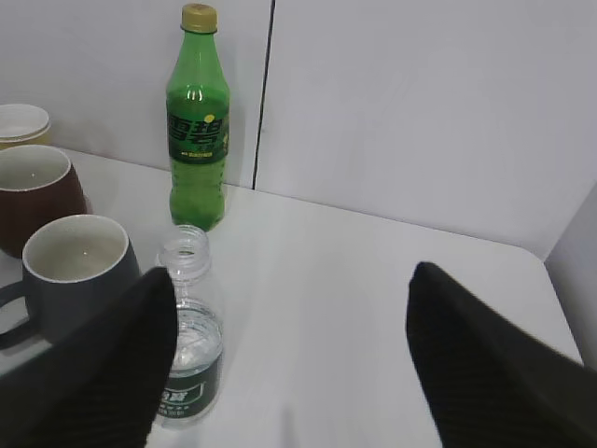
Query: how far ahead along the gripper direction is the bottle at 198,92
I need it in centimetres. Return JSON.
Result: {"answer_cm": 34.5}
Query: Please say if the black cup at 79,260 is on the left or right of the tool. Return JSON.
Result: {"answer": "left"}
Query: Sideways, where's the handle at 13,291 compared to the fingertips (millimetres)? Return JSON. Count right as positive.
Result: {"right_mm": -208}
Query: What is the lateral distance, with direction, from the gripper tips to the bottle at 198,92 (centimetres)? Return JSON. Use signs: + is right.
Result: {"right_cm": -8.7}
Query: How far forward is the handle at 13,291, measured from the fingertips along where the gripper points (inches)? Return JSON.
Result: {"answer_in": 7.6}
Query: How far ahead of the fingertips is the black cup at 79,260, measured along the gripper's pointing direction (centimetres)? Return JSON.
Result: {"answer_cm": 25.1}
